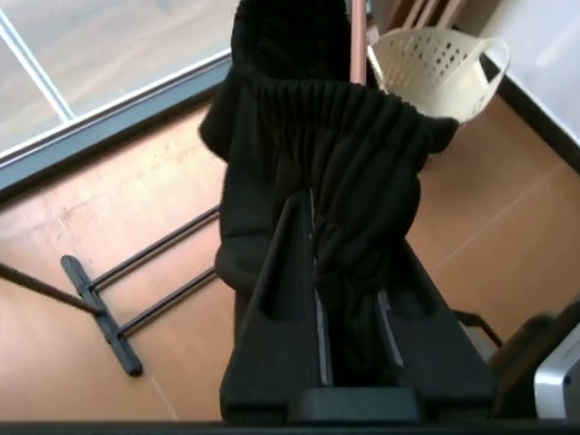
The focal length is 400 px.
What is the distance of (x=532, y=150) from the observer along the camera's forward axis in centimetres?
159.3

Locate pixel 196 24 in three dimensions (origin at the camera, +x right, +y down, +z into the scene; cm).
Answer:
(-31.0, -63.9, 130.8)

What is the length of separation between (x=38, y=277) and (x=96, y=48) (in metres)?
0.693

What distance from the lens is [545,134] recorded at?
158.4 centimetres

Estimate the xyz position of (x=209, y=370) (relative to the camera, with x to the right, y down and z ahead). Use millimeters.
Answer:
(-235, 450, 1153)

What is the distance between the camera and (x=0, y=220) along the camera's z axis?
3.999 ft

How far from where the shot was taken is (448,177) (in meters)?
1.498

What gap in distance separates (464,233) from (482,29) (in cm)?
86.3

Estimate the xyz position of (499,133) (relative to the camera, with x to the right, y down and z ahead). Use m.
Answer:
(0.876, -0.350, 1.599)

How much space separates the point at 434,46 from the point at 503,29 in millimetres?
372

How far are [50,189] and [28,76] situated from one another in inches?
13.58

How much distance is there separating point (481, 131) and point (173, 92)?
1.220 meters

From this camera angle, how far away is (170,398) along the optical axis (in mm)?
1116

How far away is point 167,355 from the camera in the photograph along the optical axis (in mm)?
1154

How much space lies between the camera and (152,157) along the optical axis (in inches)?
53.03

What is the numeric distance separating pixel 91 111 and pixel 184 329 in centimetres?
76.9

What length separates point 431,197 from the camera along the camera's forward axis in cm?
145.7

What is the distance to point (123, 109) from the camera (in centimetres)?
133.6
